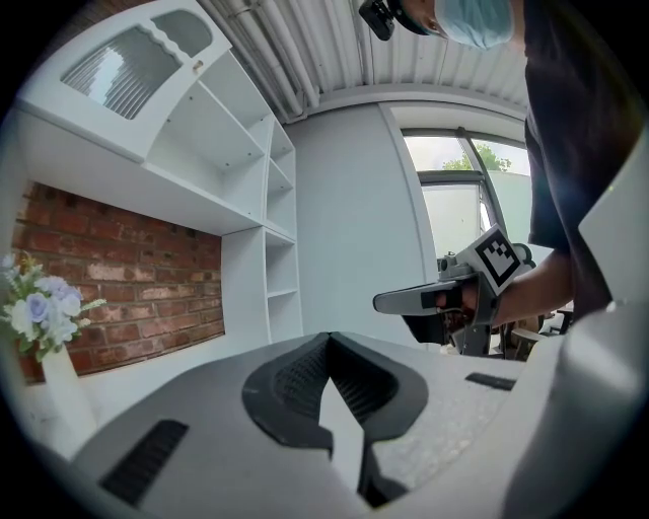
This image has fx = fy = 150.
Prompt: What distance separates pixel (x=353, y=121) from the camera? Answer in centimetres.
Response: 117.6

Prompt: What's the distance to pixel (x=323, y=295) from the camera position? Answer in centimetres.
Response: 104.5

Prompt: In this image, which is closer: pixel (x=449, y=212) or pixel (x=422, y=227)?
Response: pixel (x=422, y=227)

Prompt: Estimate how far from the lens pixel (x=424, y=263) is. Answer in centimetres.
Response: 92.7

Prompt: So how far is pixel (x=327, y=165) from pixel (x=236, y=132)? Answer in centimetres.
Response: 87.3

